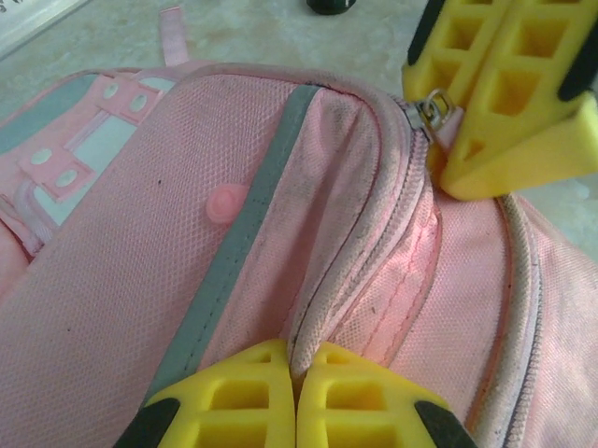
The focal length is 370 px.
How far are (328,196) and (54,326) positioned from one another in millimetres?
114

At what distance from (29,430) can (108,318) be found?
40 mm

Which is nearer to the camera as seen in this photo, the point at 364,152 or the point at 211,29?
the point at 364,152

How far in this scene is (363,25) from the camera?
0.417 metres

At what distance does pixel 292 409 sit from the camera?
2.46 inches

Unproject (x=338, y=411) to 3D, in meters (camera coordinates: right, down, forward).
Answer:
(0.008, 0.031, 0.061)

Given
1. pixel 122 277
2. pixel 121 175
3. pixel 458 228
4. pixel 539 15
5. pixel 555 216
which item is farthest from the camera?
pixel 555 216

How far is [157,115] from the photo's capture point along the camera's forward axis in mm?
159

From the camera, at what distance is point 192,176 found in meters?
0.139

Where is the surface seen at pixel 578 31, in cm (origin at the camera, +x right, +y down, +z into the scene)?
(5.9, -4.0, 7.5)

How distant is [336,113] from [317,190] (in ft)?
0.077

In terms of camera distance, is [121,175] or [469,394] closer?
[469,394]

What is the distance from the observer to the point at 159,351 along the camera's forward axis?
0.122 m

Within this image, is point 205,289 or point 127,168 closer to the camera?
point 205,289

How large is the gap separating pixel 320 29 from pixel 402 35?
0.093 meters

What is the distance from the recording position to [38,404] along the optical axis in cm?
12.3

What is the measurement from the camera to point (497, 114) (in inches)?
3.49

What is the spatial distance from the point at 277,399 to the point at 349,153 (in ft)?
0.212

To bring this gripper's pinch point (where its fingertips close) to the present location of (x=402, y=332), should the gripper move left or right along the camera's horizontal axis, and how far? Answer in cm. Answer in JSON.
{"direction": "right", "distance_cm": 2.9}

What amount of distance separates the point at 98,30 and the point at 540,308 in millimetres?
557

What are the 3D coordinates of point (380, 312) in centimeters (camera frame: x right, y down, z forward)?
(2.3, 2.2, 9.6)

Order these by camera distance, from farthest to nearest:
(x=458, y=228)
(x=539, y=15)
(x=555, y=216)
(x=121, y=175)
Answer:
(x=555, y=216) > (x=121, y=175) > (x=458, y=228) > (x=539, y=15)

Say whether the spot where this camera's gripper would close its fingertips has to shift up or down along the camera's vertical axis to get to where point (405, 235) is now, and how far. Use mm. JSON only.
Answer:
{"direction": "up", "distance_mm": 32}

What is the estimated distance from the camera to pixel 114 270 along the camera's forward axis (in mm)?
140

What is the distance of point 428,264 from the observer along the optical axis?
0.104 metres

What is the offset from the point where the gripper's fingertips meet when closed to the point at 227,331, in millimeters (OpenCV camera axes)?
(-19, -5, 9)

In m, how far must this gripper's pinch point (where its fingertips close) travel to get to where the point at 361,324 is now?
0.019
